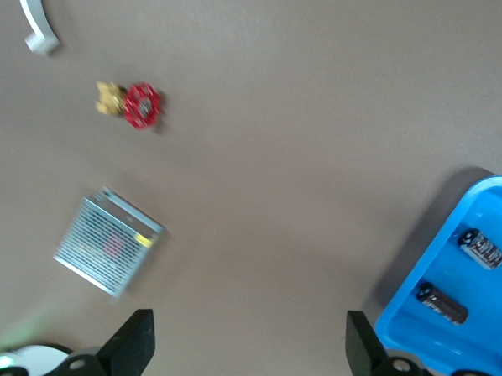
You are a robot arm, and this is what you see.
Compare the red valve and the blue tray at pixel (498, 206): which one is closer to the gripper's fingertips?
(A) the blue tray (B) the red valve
(B)
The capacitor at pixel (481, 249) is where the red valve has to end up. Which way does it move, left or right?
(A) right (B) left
(A)
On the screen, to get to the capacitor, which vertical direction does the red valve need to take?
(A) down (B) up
(A)
